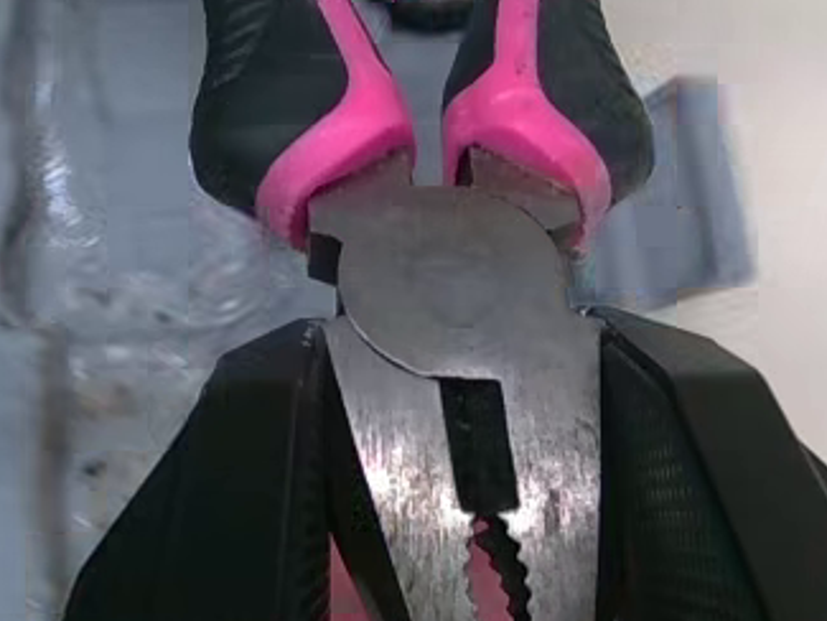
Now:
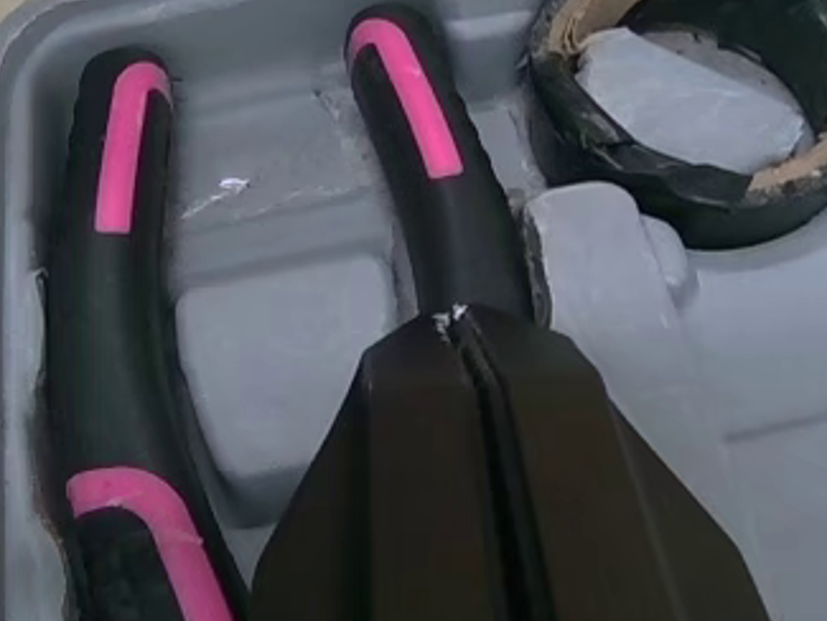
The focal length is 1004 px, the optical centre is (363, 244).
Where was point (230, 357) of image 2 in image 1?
[125, 46]
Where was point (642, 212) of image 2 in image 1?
[377, 4]
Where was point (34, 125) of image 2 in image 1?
out of view
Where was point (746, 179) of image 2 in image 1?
out of view
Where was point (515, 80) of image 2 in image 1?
out of view
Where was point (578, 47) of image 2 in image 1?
out of view
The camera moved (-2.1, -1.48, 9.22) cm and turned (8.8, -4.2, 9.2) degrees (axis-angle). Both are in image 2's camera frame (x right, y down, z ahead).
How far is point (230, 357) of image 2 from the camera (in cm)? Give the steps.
In image 1: (125, 46)
Lens distortion: small
With the camera's turn undone = (125, 46) rotated by (-8.8, 4.2, -9.2) degrees = (189, 237)
Disparity in y = 237 − 357 = -120 px
Pixels from centre = 237 − 244 = -7 px
Depth = (focal length × move down − pixels from centre × move ahead) ÷ disparity = (1004 × (-1.48) − (-7) × 9.22) ÷ (-120) = (-1485.92 − (-64.54)) ÷ (-120) = -1421.38 ÷ (-120) = 11.8 cm
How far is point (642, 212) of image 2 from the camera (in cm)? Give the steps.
In image 1: (377, 4)
Lens distortion: small
With the camera's turn undone = (377, 4) rotated by (-8.8, 4.2, -9.2) degrees = (424, 156)
Disparity in x = 424 − 642 = -218 px
Pixels from centre = 424 − 363 = 61 px
Depth = (focal length × move right − pixels from centre × move ahead) ÷ disparity = (1004 × (-2.1) − 61 × 9.22) ÷ (-218) = (-2108.4 − 562.42) ÷ (-218) = -2670.82 ÷ (-218) = 12.3 cm
